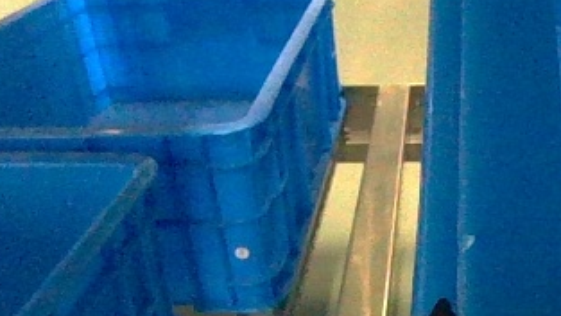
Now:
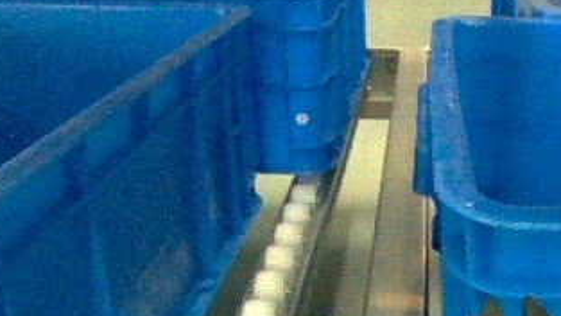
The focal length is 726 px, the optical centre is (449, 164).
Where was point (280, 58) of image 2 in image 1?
[209, 195]
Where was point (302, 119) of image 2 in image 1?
[241, 254]
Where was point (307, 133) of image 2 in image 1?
[249, 267]
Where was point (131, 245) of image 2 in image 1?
out of view
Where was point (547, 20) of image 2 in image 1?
hidden
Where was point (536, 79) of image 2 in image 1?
hidden
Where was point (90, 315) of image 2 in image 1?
out of view
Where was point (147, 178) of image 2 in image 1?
out of view
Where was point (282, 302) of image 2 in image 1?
out of view
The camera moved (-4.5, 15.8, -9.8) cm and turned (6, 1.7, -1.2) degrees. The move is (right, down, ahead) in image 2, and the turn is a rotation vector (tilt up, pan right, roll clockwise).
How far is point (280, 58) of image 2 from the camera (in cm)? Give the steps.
Same point in image 1: (209, 195)
Lens distortion: small
Corrected for the turn = (209, 195) rotated by (-6, -1.7, 1.2) degrees = (181, 267)
Disparity in y = 267 − 58 = 209 px
Pixels from centre = 267 − 164 = 103 px
Depth = (focal length × move down − pixels from centre × move ahead) / disparity = (726 × 15.8 − 103 × (-9.8)) / 209 = (11470.8 − (-1009.4)) / 209 = 12480.2 / 209 = 59.7 cm
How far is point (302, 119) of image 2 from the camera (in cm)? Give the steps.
Same point in image 1: (241, 254)
Lens distortion: small
Corrected for the turn = (241, 254) rotated by (-6, -1.7, 1.2) degrees = (211, 329)
Disparity in y = 329 − 119 = 210 px
Pixels from centre = 329 − 164 = 165 px
Depth = (focal length × move down − pixels from centre × move ahead) / disparity = (726 × 15.8 − 165 × (-9.8)) / 210 = (11470.8 − (-1617)) / 210 = 13087.8 / 210 = 62.3 cm
